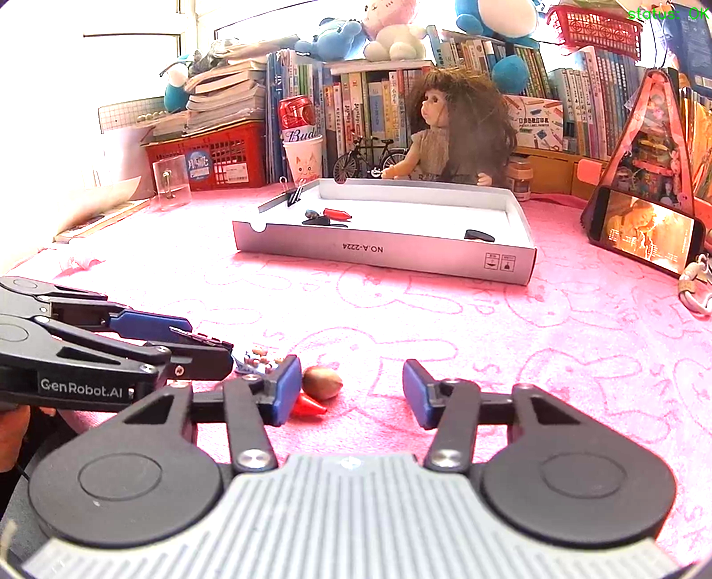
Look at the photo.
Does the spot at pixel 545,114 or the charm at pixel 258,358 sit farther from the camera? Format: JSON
{"result": "spot at pixel 545,114"}
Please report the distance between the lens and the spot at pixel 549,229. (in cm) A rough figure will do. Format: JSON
{"result_cm": 39}
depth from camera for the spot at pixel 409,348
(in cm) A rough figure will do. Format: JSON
{"result_cm": 20}
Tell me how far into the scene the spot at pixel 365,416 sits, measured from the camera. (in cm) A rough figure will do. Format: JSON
{"result_cm": 16}
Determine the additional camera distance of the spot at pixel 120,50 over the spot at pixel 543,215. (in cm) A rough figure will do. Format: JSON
{"result_cm": 14}
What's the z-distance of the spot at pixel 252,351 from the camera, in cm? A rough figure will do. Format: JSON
{"result_cm": 19}
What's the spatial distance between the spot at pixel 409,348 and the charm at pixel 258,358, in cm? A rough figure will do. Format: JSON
{"result_cm": 9}
